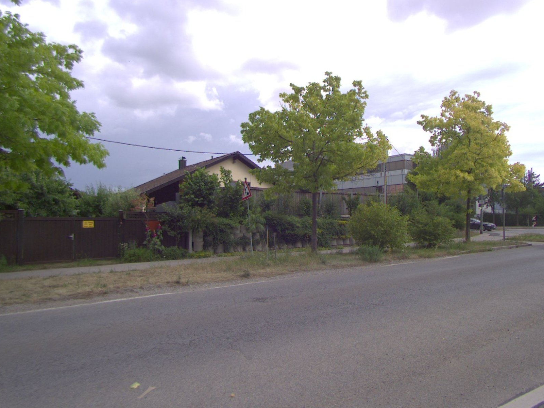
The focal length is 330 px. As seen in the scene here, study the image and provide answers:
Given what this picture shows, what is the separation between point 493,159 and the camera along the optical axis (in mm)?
16105

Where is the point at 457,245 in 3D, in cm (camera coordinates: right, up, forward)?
(796, -169, 1397)

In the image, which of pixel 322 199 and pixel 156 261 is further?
pixel 322 199

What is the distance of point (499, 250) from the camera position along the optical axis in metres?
13.1

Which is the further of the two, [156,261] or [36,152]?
[156,261]

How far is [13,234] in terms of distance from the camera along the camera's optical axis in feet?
38.6

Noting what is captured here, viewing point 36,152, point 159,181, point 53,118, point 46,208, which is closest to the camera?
point 53,118

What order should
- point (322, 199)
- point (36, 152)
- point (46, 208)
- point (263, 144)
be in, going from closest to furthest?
point (36, 152)
point (263, 144)
point (322, 199)
point (46, 208)

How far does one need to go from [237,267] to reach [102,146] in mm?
4865

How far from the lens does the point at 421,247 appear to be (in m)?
13.8

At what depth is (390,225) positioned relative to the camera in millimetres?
12685

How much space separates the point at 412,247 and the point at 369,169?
3911mm

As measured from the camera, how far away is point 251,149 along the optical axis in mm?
13363

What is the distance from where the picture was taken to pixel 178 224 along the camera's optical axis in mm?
14101

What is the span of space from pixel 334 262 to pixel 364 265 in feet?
2.89

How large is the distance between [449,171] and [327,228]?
689 centimetres

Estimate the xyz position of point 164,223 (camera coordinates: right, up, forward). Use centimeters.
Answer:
(-439, -79, 1384)

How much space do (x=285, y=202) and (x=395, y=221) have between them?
23.3 feet

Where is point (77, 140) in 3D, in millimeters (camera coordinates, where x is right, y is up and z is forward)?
(-4732, 1474, 8372)

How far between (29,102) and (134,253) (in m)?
7.32

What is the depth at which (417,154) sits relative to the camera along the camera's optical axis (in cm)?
1685

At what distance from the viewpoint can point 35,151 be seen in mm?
7211
